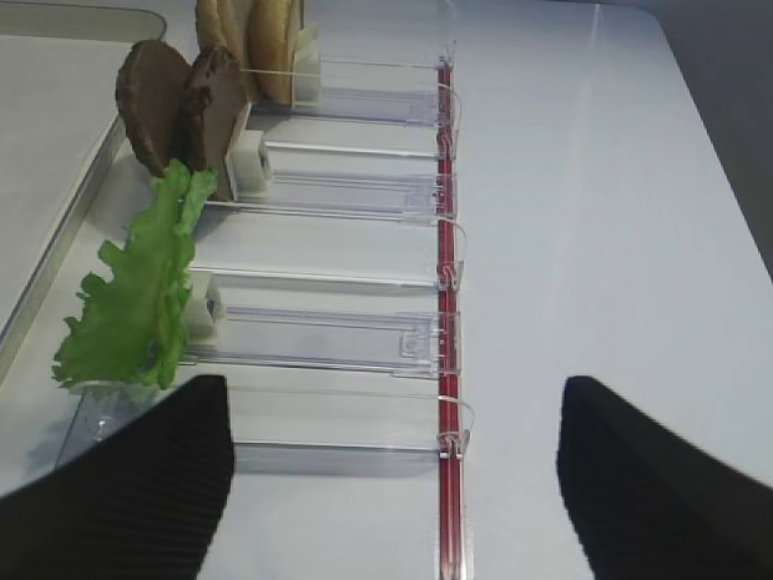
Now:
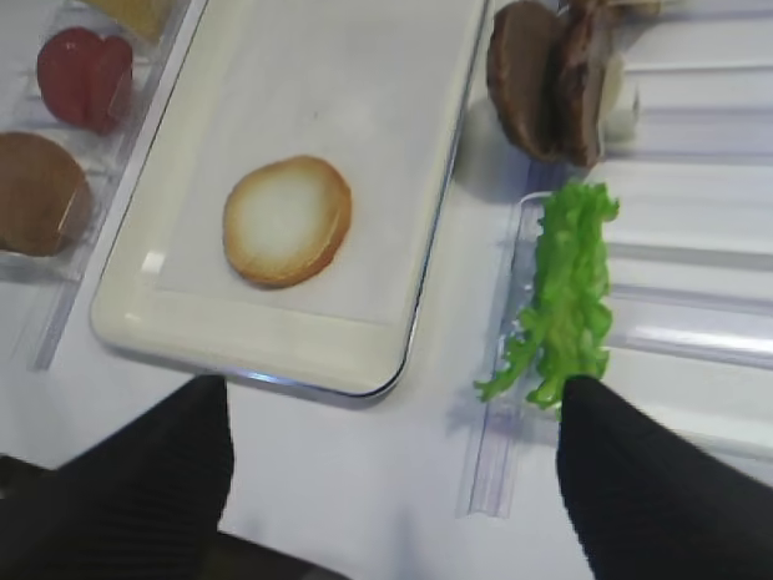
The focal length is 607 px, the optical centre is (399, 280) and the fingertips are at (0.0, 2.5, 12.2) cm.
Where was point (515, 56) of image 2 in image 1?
[146, 79]
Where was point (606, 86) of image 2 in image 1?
[235, 131]
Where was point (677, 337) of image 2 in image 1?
[279, 350]
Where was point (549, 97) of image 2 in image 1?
[182, 132]
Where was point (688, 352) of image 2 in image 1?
[285, 363]
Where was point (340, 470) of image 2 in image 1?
out of view
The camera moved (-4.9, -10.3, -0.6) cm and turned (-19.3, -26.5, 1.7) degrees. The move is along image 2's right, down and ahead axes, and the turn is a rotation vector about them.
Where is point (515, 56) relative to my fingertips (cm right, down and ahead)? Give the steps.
Match in image 1: (146, 79)
Lens distortion: small
With the camera's turn undone = (146, 79) rotated by (19.3, 26.5, -1.7) degrees = (416, -153)
Parallax in y = -153 − 56 = -209 px
Pixels from centre = -153 − 280 = -433 px
Depth = (focal length × move down − pixels from centre × move ahead) / parallax = (607 × (-10.3) − (-433) × (-0.6)) / (-209) = (-6252.1 − 259.8) / (-209) = -6511.9 / (-209) = 31.2 cm
Right of the camera = (x − centre x) × depth / focal length = (515 − 399) × 31.2 / 607 = 6.0 cm
Down from the camera = (y − centre y) × depth / focal length = (56 − 280) × 31.2 / 607 = -11.5 cm
From the fingertips = (right, down, depth) − fingertips = (6.0, -11.5, 31.2) − (0.0, 2.5, 12.2) = (6.0, -14.0, 19.0) cm
Between the fingers? no
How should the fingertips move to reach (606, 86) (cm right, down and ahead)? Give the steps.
Match in image 1: (235, 131)
Lens distortion: small
With the camera's turn undone = (235, 131) rotated by (19.3, 26.5, -1.7) degrees = (513, -112)
Parallax in y = -112 − 86 = -198 px
Pixels from centre = -112 − 280 = -392 px
Depth = (focal length × move down − pixels from centre × move ahead) / parallax = (607 × (-10.3) − (-392) × (-0.6)) / (-198) = (-6252.1 − 235.2) / (-198) = -6487.3 / (-198) = 32.8 cm
Right of the camera ≈ 11.0 cm
Down from the camera ≈ -10.4 cm
From the fingertips = (right, down, depth) − fingertips = (11.0, -10.4, 32.8) − (0.0, 2.5, 12.2) = (11.0, -12.9, 20.6) cm
Between the fingers? no
